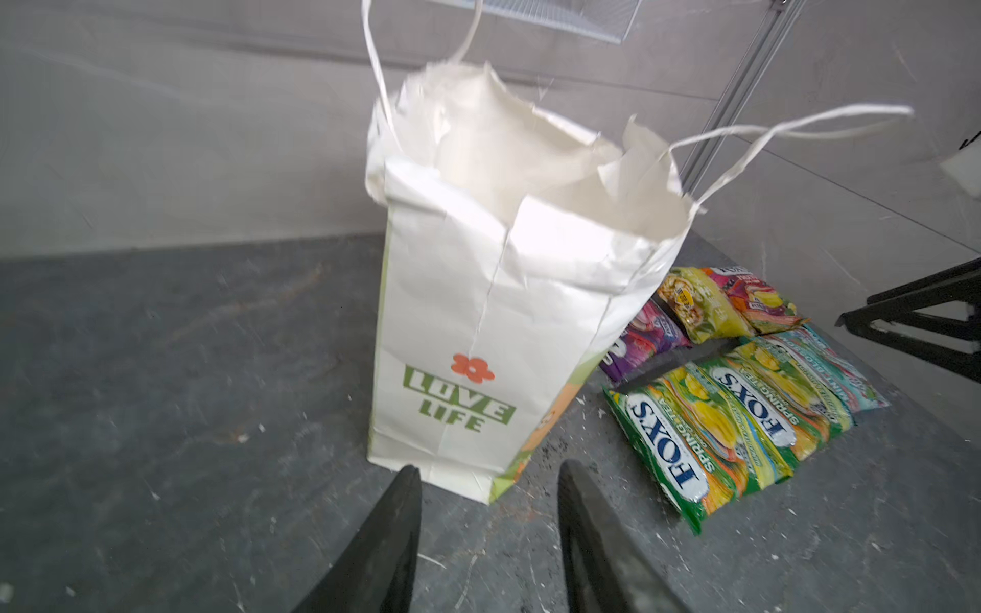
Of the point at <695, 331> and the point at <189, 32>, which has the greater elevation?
The point at <189, 32>.

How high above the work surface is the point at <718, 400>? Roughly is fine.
About 33 millimeters.

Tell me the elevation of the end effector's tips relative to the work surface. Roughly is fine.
About 216 millimeters.

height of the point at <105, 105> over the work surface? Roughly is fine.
About 143 millimeters.

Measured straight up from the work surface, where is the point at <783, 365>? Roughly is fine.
About 32 millimeters.

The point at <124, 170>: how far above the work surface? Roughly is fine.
About 78 millimeters.

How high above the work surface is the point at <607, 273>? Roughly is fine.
About 239 millimeters.

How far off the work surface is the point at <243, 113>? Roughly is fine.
About 143 millimeters.

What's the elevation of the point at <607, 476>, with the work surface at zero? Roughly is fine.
About 0 millimeters.

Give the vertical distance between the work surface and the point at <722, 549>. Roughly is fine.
About 0 millimeters.

